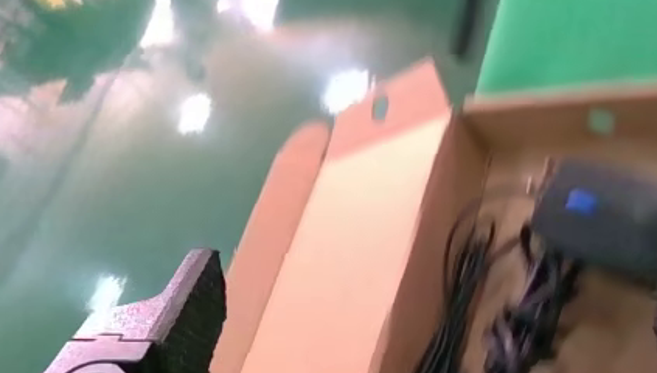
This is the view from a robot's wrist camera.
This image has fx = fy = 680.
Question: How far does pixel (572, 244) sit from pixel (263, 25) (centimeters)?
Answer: 226.1

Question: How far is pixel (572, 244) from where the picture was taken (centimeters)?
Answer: 36.6

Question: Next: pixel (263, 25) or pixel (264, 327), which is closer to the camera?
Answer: pixel (264, 327)

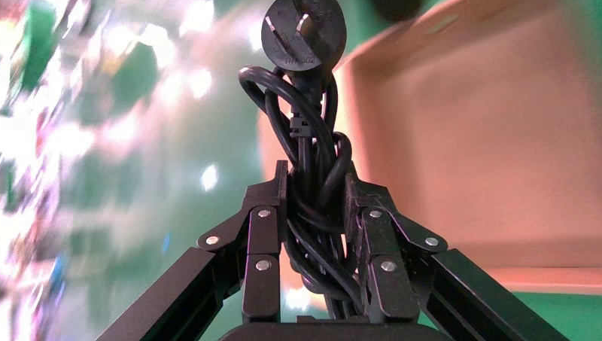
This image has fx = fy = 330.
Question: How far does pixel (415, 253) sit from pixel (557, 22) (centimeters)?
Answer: 27.8

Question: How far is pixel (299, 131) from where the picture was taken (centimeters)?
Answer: 15.6

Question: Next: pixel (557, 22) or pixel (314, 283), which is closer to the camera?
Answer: pixel (314, 283)

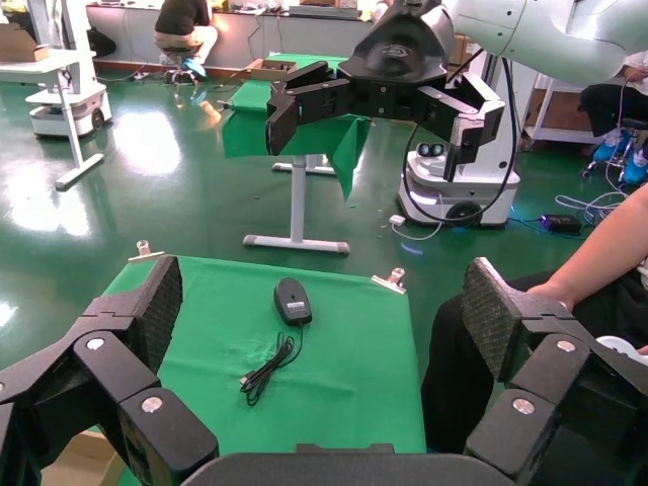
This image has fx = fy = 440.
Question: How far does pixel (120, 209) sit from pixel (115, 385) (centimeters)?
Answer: 297.1

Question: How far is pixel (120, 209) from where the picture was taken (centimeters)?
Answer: 276.3

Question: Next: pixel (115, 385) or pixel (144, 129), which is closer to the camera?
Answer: pixel (115, 385)

